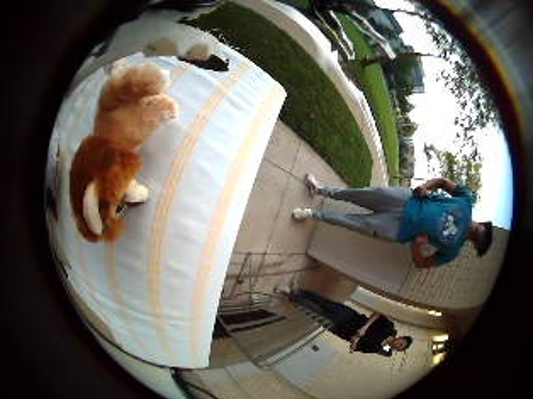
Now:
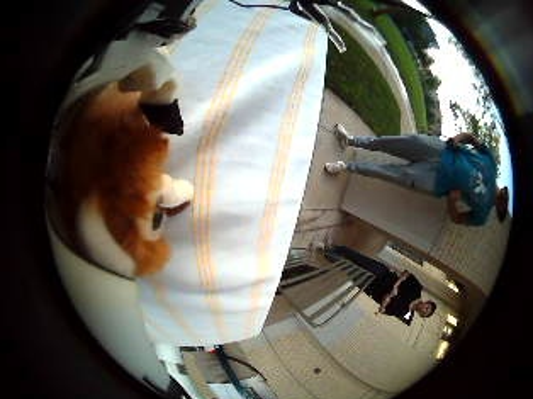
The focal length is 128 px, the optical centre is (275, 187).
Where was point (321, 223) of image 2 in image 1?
[287, 267]
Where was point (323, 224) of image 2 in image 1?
[289, 269]
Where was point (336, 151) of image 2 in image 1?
[305, 199]
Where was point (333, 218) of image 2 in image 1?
[299, 262]
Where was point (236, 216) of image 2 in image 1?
[177, 275]
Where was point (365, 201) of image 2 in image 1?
[331, 247]
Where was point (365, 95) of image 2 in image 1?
[339, 148]
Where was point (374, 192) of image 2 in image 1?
[340, 239]
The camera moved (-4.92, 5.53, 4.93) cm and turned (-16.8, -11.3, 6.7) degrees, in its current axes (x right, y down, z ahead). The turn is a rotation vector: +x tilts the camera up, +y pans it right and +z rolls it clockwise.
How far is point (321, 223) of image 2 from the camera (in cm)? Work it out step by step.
In image 1: (287, 267)
Lens distortion: too large to triangulate
Estimated depth ≈ 142.0 cm
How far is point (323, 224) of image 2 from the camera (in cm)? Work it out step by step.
In image 1: (289, 269)
Lens distortion: too large to triangulate
Estimated depth ≈ 144.6 cm
